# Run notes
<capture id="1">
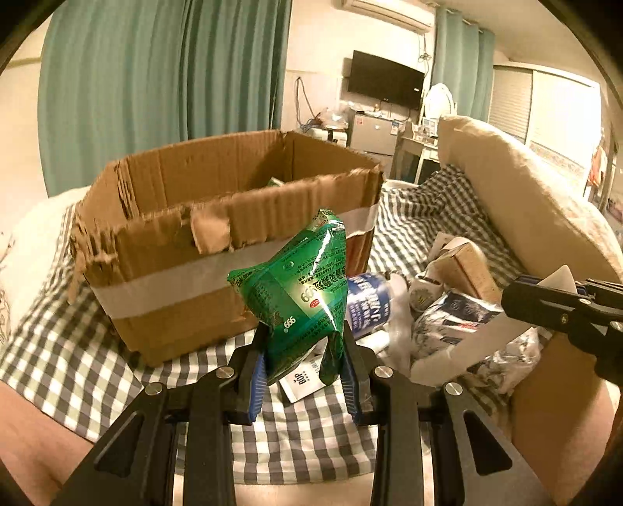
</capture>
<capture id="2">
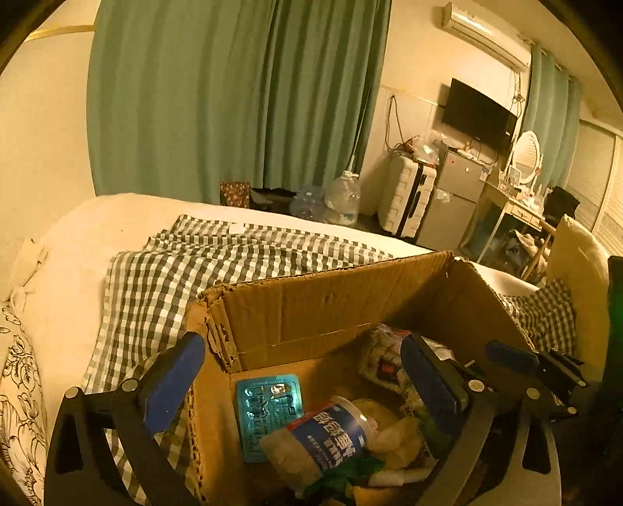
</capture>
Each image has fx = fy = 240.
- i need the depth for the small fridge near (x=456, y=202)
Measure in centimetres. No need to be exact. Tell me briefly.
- 145 cm, roughly.
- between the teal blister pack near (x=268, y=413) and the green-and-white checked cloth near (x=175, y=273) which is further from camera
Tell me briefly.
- The green-and-white checked cloth.
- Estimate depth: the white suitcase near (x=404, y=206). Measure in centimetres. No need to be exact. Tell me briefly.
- Close to 154 cm.
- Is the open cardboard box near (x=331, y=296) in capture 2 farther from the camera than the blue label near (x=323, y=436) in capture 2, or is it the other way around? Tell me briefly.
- Farther: the open cardboard box
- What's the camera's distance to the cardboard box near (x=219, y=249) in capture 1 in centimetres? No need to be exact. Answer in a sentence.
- The camera is 13 cm from the cardboard box near (x=219, y=249) in capture 1.
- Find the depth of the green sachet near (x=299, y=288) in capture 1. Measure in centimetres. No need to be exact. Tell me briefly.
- 9 cm, roughly.
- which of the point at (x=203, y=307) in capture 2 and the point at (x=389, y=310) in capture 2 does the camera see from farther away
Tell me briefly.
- Farther: the point at (x=389, y=310) in capture 2
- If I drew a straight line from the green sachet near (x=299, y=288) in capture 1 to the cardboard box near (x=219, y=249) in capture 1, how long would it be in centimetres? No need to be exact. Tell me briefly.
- Approximately 6 cm.
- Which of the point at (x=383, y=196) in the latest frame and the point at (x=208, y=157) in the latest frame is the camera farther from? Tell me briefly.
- Probably the point at (x=383, y=196) in the latest frame.
